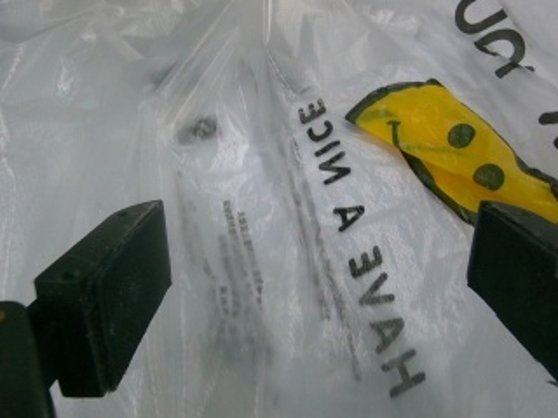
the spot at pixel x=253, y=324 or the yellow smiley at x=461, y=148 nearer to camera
the spot at pixel x=253, y=324
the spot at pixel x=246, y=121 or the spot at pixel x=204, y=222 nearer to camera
the spot at pixel x=204, y=222
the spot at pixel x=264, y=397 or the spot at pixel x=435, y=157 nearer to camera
the spot at pixel x=264, y=397
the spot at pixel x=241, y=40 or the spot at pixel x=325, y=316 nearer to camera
the spot at pixel x=325, y=316
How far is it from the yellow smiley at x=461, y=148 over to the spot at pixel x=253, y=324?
4.6 in
